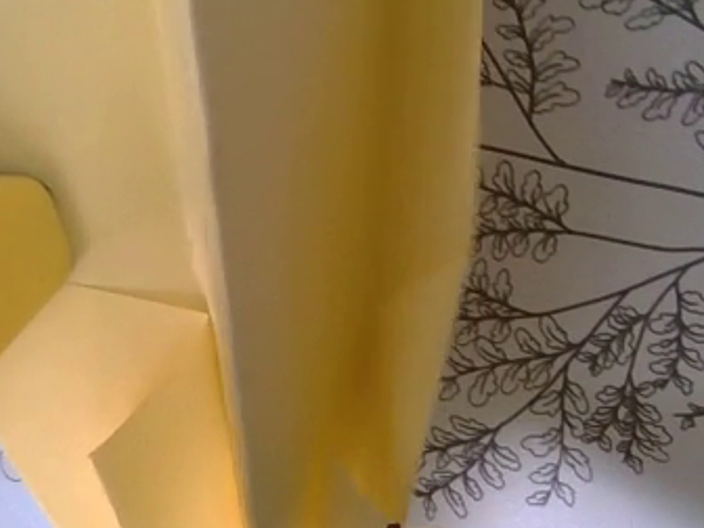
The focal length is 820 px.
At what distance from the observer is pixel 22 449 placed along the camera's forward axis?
0.116 meters

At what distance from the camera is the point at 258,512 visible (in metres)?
0.104

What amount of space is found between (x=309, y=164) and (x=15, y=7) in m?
0.042

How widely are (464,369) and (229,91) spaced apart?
2.09 inches

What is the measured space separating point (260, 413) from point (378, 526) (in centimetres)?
2.7

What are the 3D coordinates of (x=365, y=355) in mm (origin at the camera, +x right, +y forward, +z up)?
(2, 114, -13)

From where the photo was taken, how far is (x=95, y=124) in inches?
4.15

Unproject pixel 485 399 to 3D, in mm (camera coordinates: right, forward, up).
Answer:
(18, 117, -19)

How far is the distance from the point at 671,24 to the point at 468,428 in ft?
0.193

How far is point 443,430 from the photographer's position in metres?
0.120

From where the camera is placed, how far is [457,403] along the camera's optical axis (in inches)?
4.67

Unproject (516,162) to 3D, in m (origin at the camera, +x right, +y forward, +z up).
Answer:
(0.021, 0.110, 0.013)

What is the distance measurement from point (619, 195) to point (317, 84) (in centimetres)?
4.0

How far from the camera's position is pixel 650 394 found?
10.6 cm

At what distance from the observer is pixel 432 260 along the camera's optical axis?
11.2 centimetres

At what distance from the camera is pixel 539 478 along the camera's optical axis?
0.115 meters

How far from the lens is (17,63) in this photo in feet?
0.333
